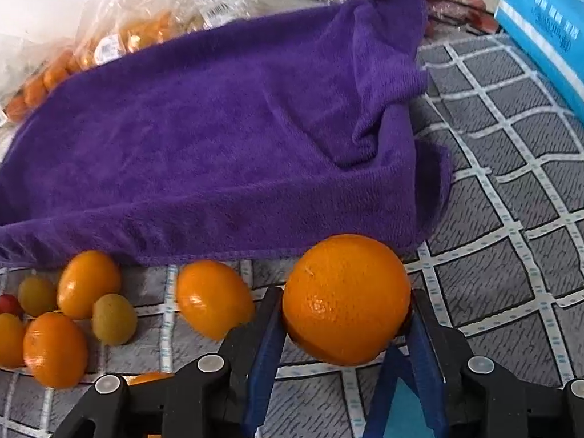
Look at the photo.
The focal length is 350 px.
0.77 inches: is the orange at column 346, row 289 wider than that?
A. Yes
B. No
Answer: A. Yes
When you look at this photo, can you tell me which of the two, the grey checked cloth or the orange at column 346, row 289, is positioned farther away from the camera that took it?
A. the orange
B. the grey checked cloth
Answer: B. the grey checked cloth
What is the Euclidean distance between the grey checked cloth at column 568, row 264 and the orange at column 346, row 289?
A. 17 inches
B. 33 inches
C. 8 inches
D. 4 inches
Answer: D. 4 inches
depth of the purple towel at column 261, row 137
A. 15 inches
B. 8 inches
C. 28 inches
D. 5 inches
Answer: B. 8 inches
